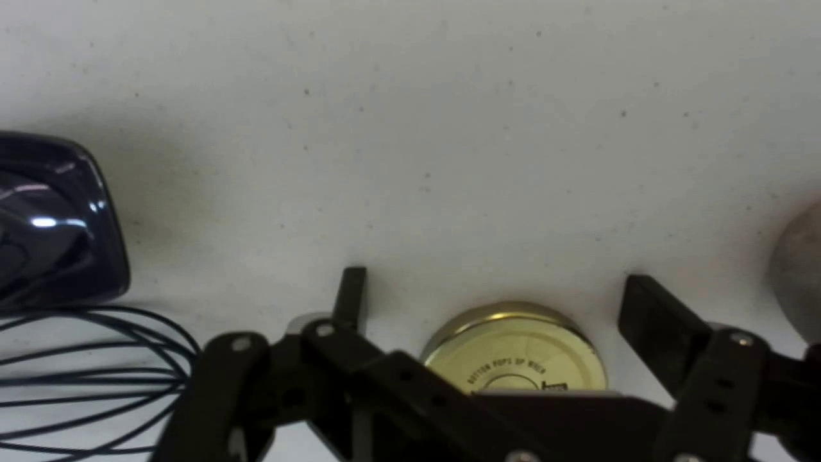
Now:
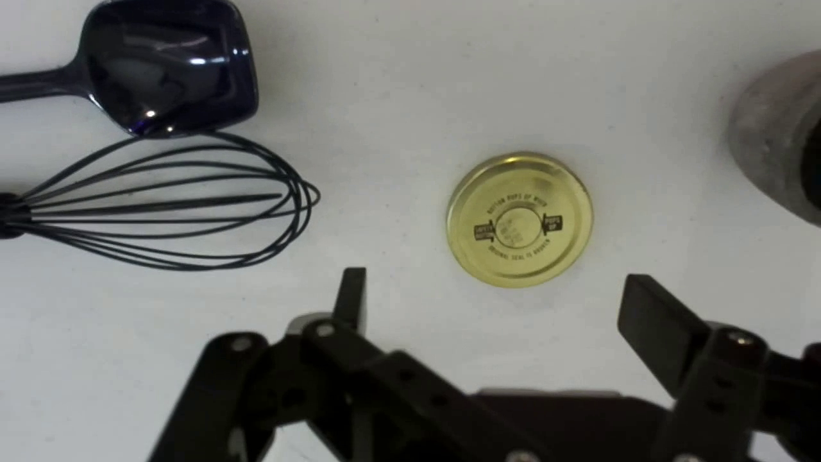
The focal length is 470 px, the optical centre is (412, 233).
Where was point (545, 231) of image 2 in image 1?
hidden
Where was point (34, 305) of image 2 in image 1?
out of view
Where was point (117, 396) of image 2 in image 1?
out of view
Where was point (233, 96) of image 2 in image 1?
[91, 268]
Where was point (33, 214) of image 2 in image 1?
out of view
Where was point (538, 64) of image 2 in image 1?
[525, 196]
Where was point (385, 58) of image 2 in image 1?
[325, 192]
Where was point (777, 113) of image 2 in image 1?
out of view
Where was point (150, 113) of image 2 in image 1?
out of view
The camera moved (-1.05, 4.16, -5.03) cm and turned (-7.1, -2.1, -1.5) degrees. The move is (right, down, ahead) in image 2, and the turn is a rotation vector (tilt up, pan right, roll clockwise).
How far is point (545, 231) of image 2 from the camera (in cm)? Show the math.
Match in image 1: hidden, so can't triangulate
Depth by eye ≈ 22.0 cm
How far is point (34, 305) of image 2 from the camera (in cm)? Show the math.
Match in image 1: out of view, so can't triangulate
Depth by eye ≈ 25.9 cm
